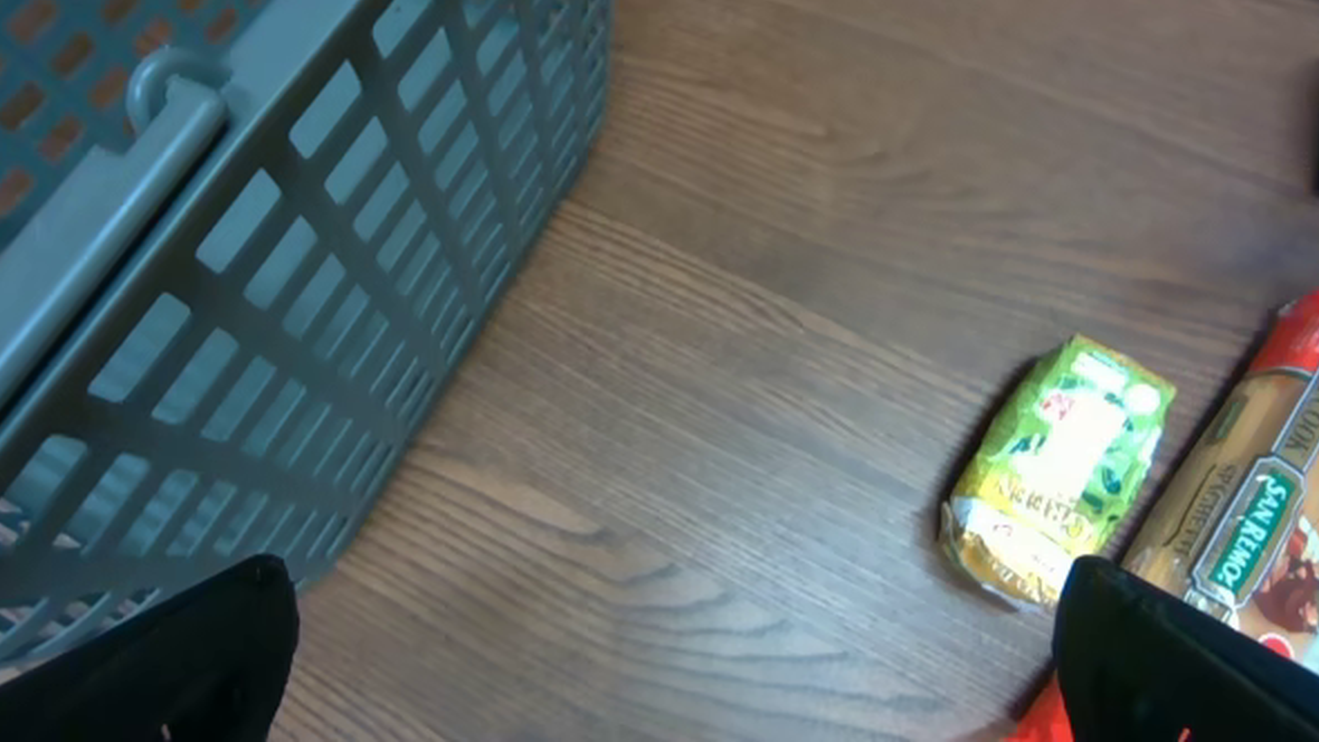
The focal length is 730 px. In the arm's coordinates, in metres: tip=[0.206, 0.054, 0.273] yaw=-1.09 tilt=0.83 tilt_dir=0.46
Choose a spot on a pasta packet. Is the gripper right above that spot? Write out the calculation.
Pasta packet: at (1040, 503)
Spot straight below the gripper: (645, 619)
Error right in the image ≈ 0.187 m
Error up in the image ≈ 0.052 m
Image right, in the arm's axes = (cos(yaw), sin(yaw)) = (cos(-1.09), sin(-1.09)) = (0.462, -0.887)
Image up, in the arm's axes = (-sin(yaw), cos(yaw)) = (0.887, 0.462)
Move = error right × image right + error up × image up = 0.187 × (0.462, -0.887) + 0.052 × (0.887, 0.462) = (0.133, -0.142) m
New position = tip + move = (0.206, 0.054) + (0.133, -0.142) = (0.339, -0.088) m
Length of the move = √(0.133² + (-0.142)²) = 0.195 m
Lined up (within 0.02 m)? 0.195 ≥ 0.02, so no
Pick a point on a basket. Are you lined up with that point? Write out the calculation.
Basket: at (215, 325)
Spot straight below the gripper: (645, 619)
Error right in the image ≈ -0.114 m
Error up in the image ≈ 0.069 m
Image right, in the arm's axes = (cos(yaw), sin(yaw)) = (cos(-1.09), sin(-1.09)) = (0.462, -0.887)
Image up, in the arm's axes = (-sin(yaw), cos(yaw)) = (0.887, 0.462)
Move = error right × image right + error up × image up = -0.114 × (0.462, -0.887) + 0.069 × (0.887, 0.462) = (0.009, 0.133) m
New position = tip + move = (0.206, 0.054) + (0.009, 0.133) = (0.215, 0.187) m
Length of the move = √(0.009² + 0.133²) = 0.133 m
Lined up (within 0.02 m)? 0.133 ≥ 0.02, so no
